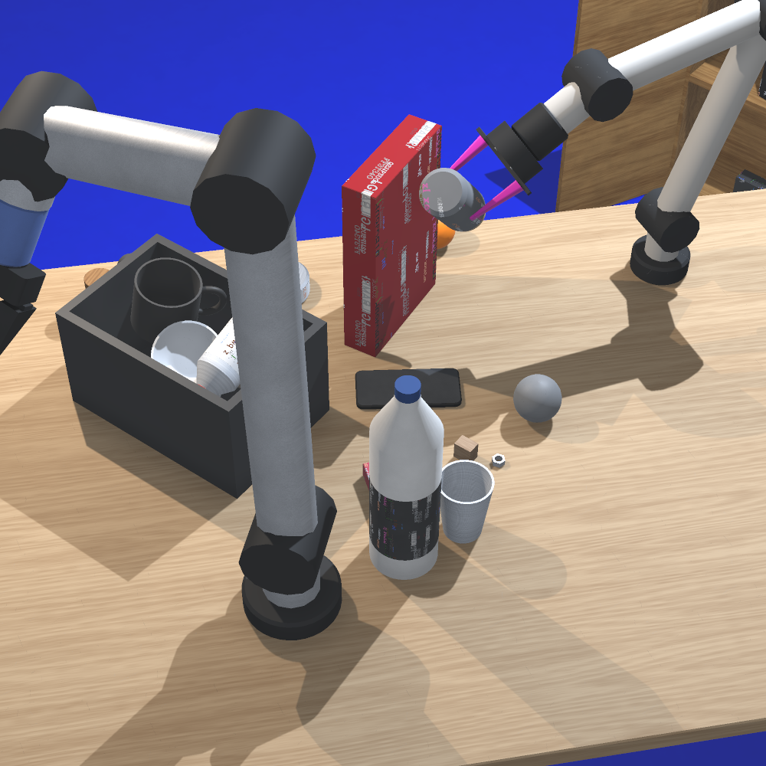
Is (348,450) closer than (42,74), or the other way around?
(42,74)

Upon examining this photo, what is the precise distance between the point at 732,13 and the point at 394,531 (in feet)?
2.716

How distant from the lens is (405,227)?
2.145m

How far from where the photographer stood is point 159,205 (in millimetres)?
3758

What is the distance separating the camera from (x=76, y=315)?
6.767 ft

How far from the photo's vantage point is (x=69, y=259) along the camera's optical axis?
3.620m

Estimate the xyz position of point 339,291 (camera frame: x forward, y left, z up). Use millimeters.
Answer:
(2324, 65, 138)

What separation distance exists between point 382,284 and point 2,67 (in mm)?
2363

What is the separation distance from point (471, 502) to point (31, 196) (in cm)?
66.2

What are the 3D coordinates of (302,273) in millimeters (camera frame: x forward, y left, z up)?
(2299, 119, 163)

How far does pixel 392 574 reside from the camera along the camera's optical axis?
195.0 cm

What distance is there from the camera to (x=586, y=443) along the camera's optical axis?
83.28 inches

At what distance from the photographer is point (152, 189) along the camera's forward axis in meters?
1.499

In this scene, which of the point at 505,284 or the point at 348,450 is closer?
the point at 348,450

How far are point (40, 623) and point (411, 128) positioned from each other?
0.823 meters

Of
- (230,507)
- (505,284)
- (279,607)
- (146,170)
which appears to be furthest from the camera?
(505,284)

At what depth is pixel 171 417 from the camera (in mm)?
2020
